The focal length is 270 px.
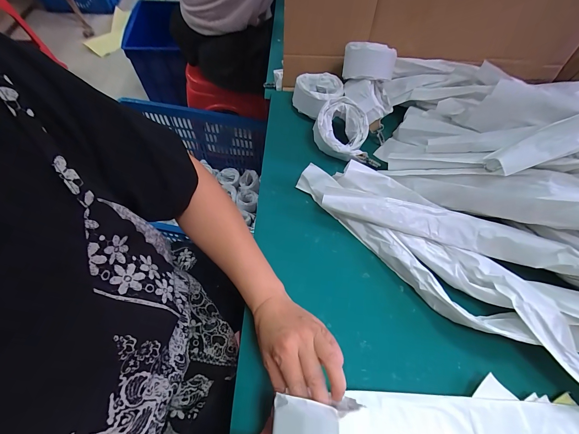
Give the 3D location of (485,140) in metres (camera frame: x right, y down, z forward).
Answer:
(0.290, -0.113, 0.395)

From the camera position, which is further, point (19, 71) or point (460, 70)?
point (460, 70)

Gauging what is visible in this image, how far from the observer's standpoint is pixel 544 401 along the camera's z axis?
0.328m

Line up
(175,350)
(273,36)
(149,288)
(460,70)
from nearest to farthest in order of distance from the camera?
(149,288) < (175,350) < (460,70) < (273,36)

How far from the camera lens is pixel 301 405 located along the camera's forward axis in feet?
0.814

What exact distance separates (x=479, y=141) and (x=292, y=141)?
321 mm

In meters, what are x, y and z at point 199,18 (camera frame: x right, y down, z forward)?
(-0.268, -0.588, 0.790)

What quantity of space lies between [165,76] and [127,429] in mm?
1786

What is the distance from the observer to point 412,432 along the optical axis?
0.952 feet

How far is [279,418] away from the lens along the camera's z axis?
0.252 metres

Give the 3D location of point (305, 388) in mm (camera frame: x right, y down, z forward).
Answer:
(16, 170, 266)

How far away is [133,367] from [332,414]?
0.571ft

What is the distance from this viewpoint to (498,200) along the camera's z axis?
0.378 m

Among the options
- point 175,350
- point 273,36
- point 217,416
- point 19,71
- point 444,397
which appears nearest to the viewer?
point 19,71

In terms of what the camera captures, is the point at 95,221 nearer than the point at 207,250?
Yes

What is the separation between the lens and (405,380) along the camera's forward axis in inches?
13.38

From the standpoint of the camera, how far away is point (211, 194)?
0.350 m

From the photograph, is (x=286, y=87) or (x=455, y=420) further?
(x=286, y=87)

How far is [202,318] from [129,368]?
20.8 centimetres

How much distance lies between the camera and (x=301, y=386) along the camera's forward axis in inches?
10.50

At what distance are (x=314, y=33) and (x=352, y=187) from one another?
2.122ft

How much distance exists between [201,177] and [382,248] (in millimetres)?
280

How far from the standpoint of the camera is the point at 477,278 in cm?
37.7
